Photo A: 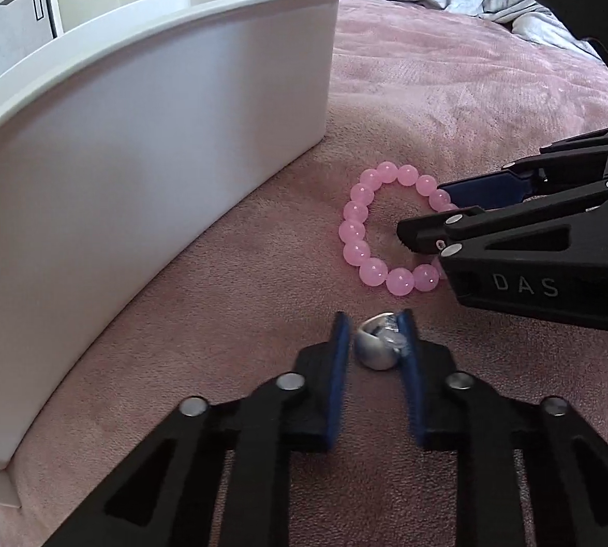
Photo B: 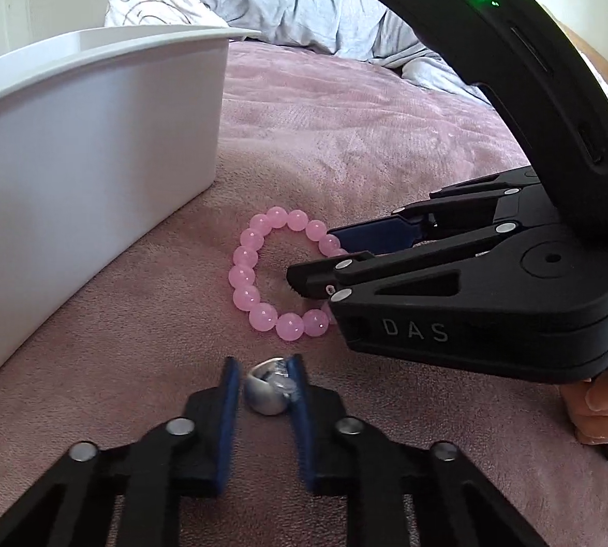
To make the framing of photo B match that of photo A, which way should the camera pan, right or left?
left

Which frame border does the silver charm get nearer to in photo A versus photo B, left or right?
right

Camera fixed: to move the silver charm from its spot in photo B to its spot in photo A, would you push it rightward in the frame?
yes

